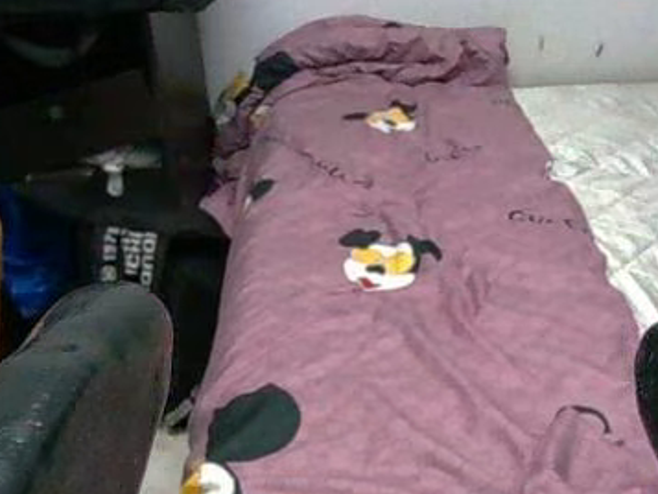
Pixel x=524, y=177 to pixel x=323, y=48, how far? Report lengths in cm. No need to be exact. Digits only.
52
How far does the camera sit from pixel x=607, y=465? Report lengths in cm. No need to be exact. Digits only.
50
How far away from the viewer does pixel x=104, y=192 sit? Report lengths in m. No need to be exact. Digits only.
1.20
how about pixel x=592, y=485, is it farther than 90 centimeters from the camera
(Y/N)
N
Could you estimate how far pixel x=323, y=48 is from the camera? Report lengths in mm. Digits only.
1371
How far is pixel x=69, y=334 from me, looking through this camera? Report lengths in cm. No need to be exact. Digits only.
8
